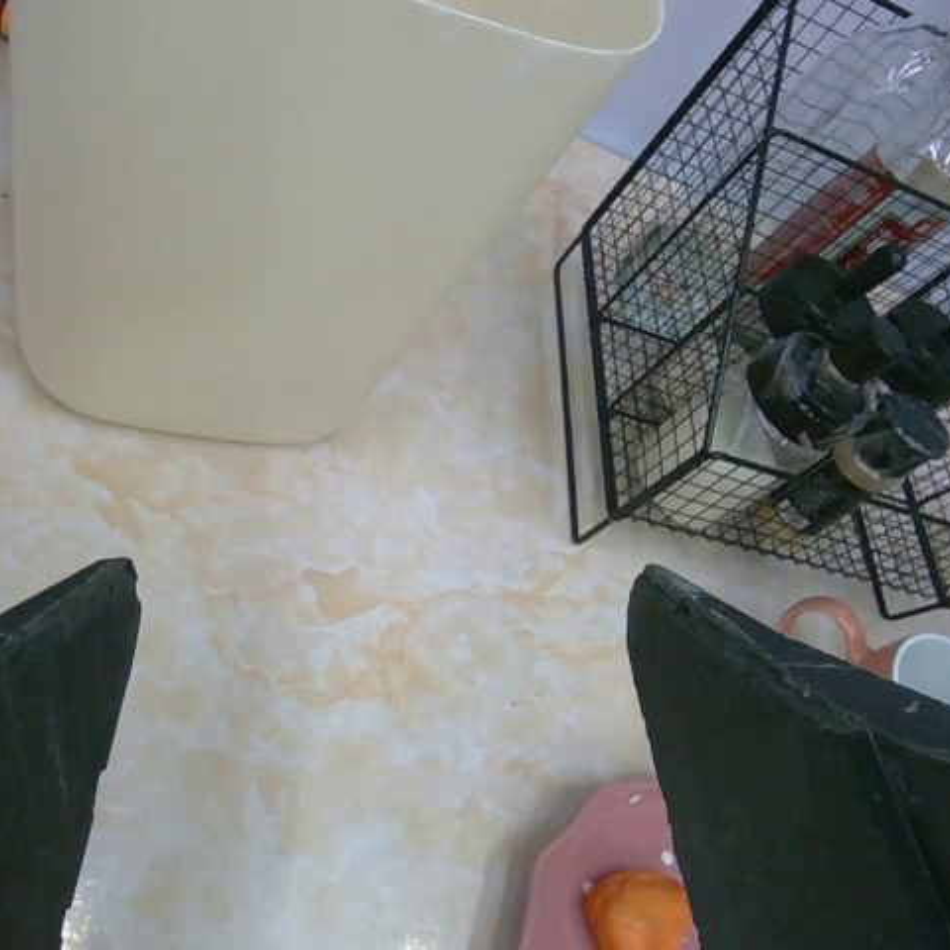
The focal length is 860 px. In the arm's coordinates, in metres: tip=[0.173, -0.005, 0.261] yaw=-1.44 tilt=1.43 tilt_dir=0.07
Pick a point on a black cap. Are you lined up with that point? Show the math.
Black cap: at (863, 355)
Going straight down, the gripper lands at: (151, 819)
Offset right in the picture ~ 0.278 m
Offset up in the picture ~ 0.195 m
Picture right, in the arm's axes = (cos(yaw), sin(yaw)) = (cos(-1.44), sin(-1.44)) = (0.130, -0.991)
Picture up, in the arm's axes = (-sin(yaw), cos(yaw)) = (0.991, 0.130)
Move = offset right * picture right + offset up * picture up = 0.278 * (0.130, -0.991) + 0.195 * (0.991, 0.130) = (0.229, -0.250) m
Target = tip + move = (0.173, -0.005) + (0.229, -0.250) = (0.402, -0.255) m
Distance to move = sqrt(0.229**2 + (-0.250)**2) = 0.339 m
Lined up (within 0.02 m)? 0.339 >= 0.02, so no
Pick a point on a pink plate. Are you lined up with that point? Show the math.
Pink plate: at (614, 840)
Going straight down, the gripper lands at: (151, 819)
Offset right in the picture ~ 0.219 m
Offset up in the picture ~ 0.002 m
Picture right, in the arm's axes = (cos(yaw), sin(yaw)) = (cos(-1.44), sin(-1.44)) = (0.130, -0.991)
Picture up, in the arm's axes = (-sin(yaw), cos(yaw)) = (0.991, 0.130)
Move = offset right * picture right + offset up * picture up = 0.219 * (0.130, -0.991) + 0.002 * (0.991, 0.130) = (0.030, -0.217) m
Target = tip + move = (0.173, -0.005) + (0.030, -0.217) = (0.203, -0.222) m
Distance to move = sqrt(0.030**2 + (-0.217)**2) = 0.219 m
Lined up (within 0.02 m)? 0.219 >= 0.02, so no
